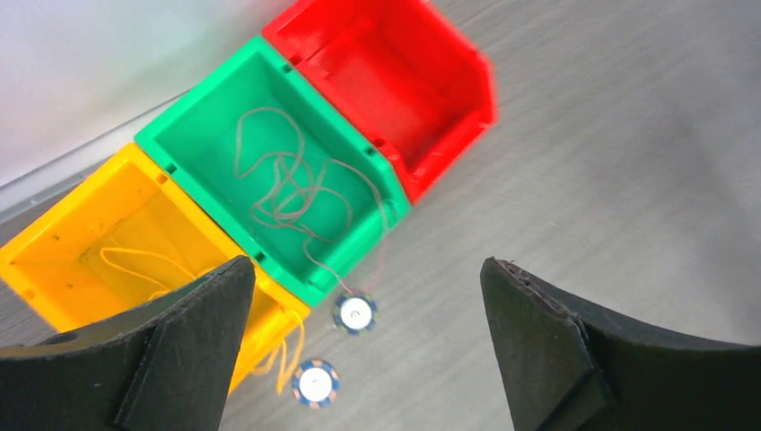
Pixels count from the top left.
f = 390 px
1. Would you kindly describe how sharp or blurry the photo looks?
The photo looks somewhat soft and blurry rather than crisp.
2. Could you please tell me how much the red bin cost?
I can't tell from the photo how much the red bin cost.
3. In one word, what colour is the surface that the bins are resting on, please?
Grey
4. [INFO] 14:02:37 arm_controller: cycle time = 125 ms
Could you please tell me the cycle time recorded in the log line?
The recorded cycle time is 125 ms.
5. Give me the fingertip distance to the small round disc located at column 356, row 312.
8.6 inches, roughly.
